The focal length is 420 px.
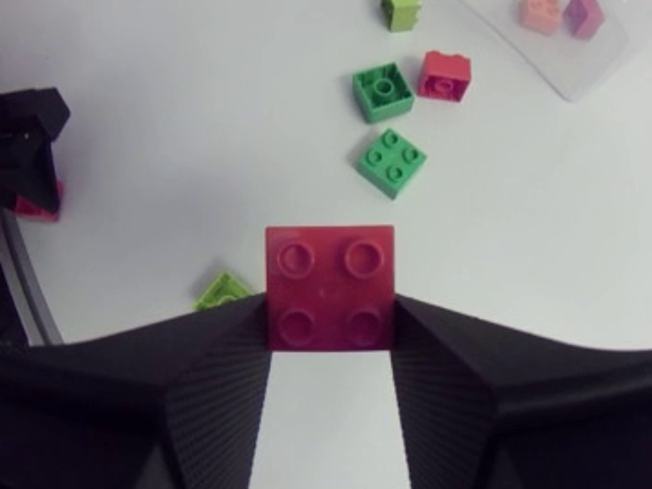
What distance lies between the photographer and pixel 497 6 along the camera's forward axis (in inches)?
10.42

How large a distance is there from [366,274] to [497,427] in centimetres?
5.7

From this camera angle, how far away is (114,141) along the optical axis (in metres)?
0.282

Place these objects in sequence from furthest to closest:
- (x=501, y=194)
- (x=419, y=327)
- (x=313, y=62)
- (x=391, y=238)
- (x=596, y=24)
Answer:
(x=313, y=62)
(x=501, y=194)
(x=596, y=24)
(x=391, y=238)
(x=419, y=327)

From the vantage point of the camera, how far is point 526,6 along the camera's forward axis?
9.32 inches

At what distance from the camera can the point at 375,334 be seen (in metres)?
0.098

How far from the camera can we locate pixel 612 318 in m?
0.244

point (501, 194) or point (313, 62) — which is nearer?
point (501, 194)

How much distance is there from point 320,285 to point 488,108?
240 mm

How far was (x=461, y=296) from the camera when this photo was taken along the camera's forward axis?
0.253m

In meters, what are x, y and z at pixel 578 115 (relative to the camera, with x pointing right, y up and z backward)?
(0.199, 0.096, -0.273)

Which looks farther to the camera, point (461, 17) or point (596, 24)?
point (461, 17)

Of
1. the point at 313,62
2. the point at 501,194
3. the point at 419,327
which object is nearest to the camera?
the point at 419,327

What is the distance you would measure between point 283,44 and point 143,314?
22.3 cm

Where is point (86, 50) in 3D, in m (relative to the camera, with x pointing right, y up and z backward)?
(-0.220, 0.169, -0.301)

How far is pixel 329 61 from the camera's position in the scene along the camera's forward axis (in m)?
0.287

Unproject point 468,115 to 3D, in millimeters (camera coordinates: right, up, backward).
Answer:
(102, 91, -275)

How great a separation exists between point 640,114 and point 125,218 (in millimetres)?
424

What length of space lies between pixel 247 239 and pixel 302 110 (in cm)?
9.8

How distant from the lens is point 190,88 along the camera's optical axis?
0.941 ft

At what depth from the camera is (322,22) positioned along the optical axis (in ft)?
0.965

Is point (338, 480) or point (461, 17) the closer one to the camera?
point (338, 480)

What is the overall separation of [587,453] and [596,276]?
0.880ft
